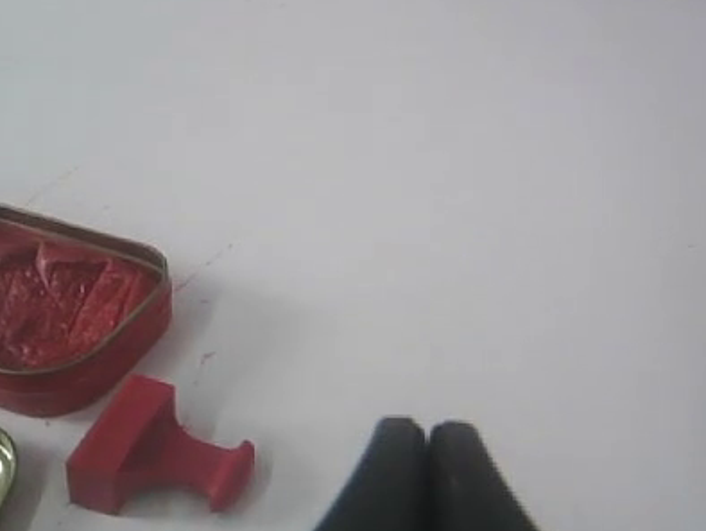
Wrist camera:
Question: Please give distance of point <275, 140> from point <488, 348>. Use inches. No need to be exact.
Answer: 8 in

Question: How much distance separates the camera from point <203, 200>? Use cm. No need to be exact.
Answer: 45 cm

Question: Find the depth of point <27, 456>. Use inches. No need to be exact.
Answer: 13 in

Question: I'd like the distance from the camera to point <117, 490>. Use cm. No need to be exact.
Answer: 30 cm

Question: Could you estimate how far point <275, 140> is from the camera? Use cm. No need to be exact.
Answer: 50 cm

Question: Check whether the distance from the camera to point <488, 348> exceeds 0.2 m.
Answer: yes

